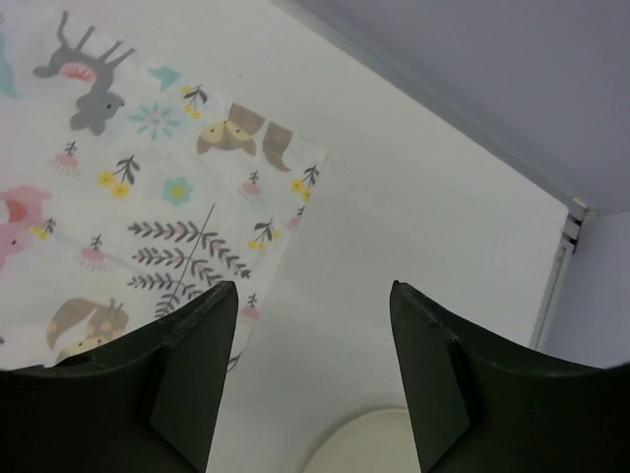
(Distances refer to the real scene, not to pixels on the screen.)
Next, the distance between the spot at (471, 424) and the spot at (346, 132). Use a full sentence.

The straight-line distance between the spot at (471, 424) and the spot at (346, 132) is 14.7 in.

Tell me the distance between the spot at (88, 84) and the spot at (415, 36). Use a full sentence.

The actual distance between the spot at (88, 84) and the spot at (415, 36) is close to 12.6 in.

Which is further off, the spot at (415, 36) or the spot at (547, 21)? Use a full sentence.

When the spot at (415, 36) and the spot at (547, 21) are compared by camera distance, the farther is the spot at (415, 36).

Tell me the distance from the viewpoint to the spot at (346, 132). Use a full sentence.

The z-distance from the camera to the spot at (346, 132) is 16.3 in.

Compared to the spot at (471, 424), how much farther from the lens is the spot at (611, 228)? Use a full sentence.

The offset in depth of the spot at (611, 228) relative to the spot at (471, 424) is 17.3 in.

